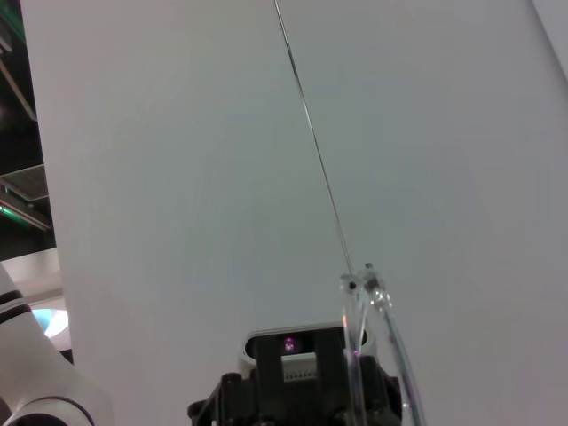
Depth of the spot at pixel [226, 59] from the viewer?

31 inches

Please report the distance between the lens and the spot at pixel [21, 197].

86 inches

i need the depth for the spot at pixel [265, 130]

31 inches

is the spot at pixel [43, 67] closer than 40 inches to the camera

yep

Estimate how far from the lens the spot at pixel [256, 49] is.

31 inches

